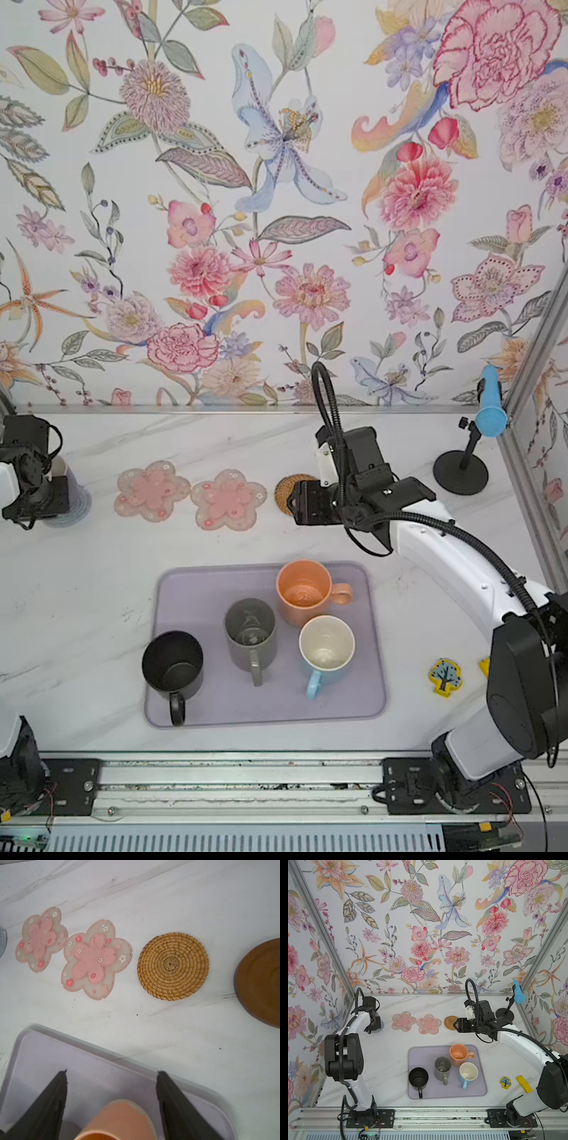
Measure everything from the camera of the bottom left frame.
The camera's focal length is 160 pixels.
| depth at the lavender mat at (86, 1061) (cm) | 26 |
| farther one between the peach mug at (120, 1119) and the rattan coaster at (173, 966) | rattan coaster |
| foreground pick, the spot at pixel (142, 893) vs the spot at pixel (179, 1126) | spot at pixel (179, 1126) |
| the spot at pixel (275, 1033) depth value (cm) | 23 |
